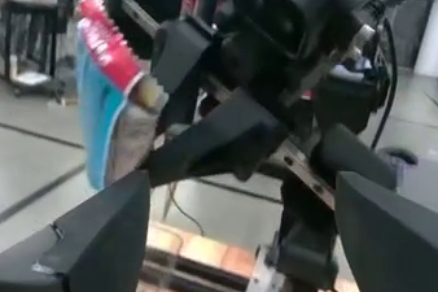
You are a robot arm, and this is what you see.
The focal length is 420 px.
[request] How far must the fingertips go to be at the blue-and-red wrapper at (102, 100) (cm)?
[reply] 4.7 cm
